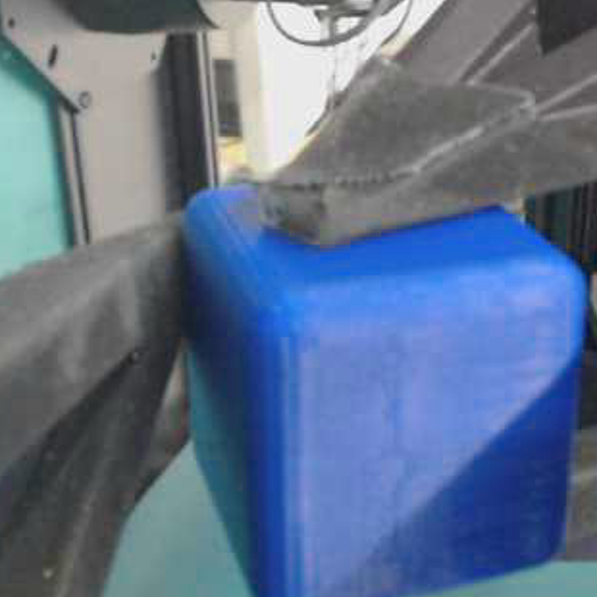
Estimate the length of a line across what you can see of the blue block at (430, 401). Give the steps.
Real span ≈ 4.6 cm
Opposite edges: (191, 401), (576, 401)
Span in pixels = 576 - 191 = 385 px
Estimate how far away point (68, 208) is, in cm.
62.2
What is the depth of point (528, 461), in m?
0.14
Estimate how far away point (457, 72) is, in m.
0.17
